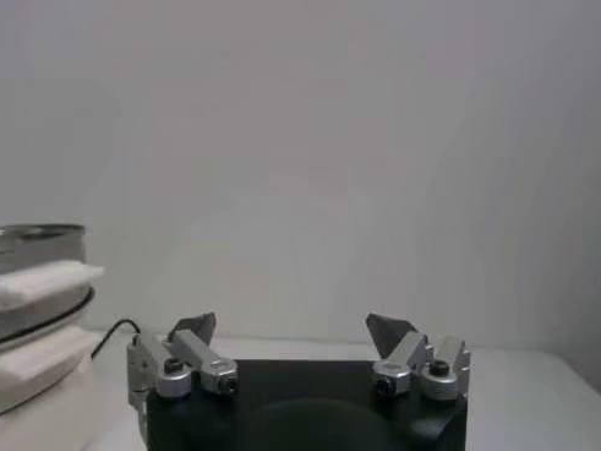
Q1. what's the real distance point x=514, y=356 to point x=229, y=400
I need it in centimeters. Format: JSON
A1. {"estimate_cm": 57.0}

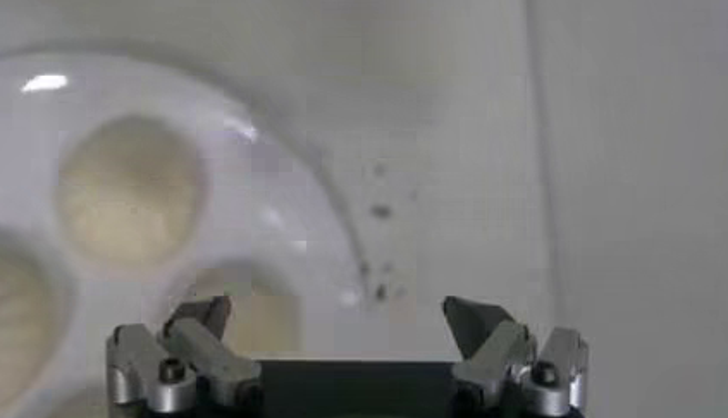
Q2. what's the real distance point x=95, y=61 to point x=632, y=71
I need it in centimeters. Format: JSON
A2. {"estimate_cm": 36.5}

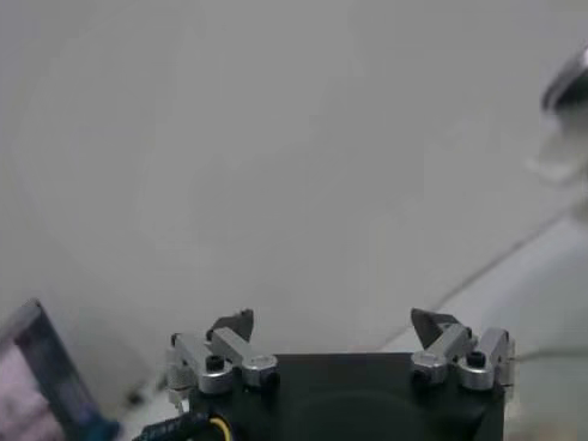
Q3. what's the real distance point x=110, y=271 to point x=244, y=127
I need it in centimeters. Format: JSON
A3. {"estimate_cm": 37.1}

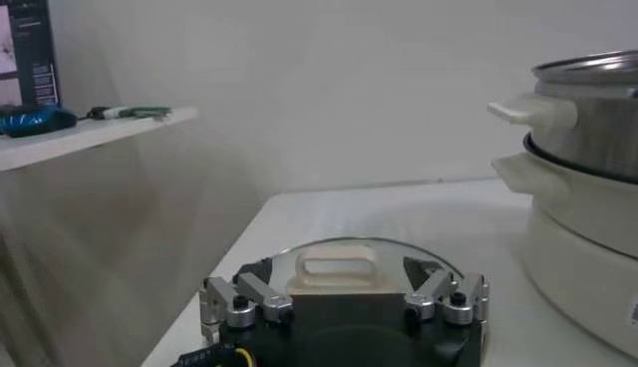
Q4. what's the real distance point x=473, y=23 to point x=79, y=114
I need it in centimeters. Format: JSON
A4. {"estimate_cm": 84.1}

